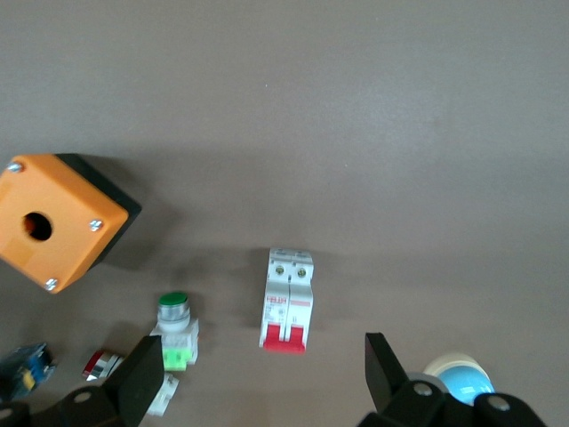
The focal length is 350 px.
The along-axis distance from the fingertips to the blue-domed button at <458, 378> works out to 0.142 meters.
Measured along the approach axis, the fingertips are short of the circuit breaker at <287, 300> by 0.091 meters.
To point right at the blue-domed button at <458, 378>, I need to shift 0.173 meters right and 0.111 meters down.
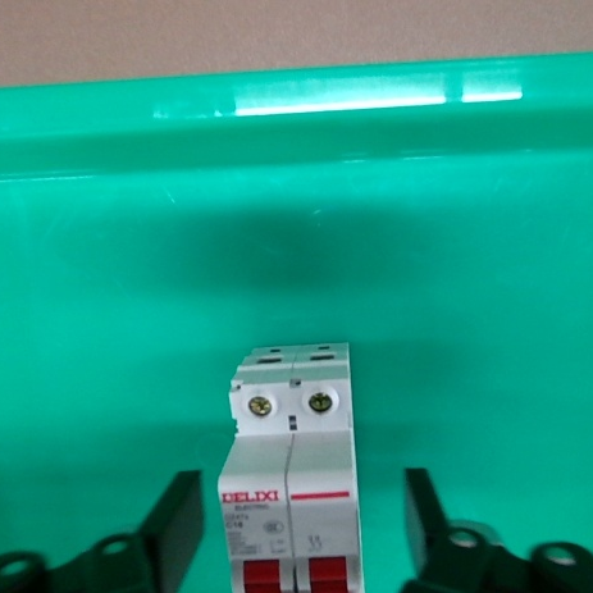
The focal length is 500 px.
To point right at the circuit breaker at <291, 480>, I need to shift 0.001 meters left and 0.020 meters up.
